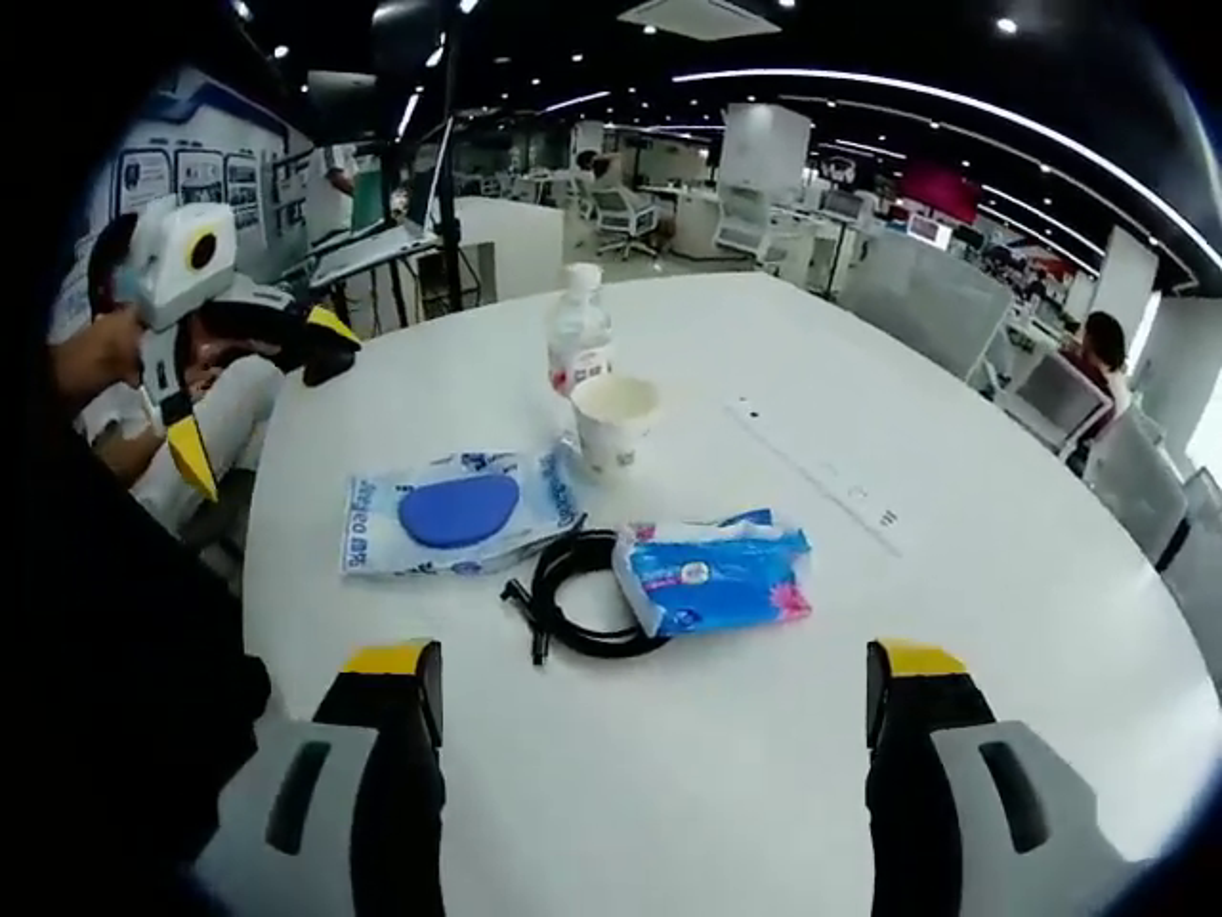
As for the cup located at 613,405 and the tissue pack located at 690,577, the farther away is the cup.
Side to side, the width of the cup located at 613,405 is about 2.6 inches.
